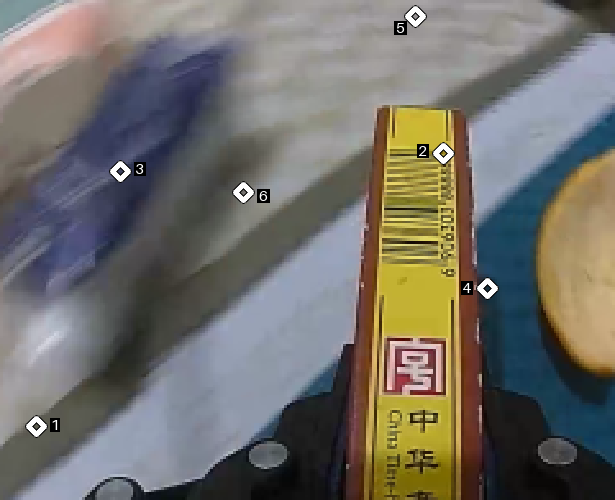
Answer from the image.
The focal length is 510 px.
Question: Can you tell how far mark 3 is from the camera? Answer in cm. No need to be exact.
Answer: 16 centimeters

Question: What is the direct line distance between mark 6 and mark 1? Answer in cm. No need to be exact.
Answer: 12 centimeters

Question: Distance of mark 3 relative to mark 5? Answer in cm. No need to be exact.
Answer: 20 centimeters

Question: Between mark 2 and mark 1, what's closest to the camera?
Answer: mark 2

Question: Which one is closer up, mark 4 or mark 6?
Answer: mark 4

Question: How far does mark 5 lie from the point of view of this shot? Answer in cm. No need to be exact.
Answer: 28 centimeters

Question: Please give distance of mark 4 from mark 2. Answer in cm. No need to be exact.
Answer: 9 centimeters

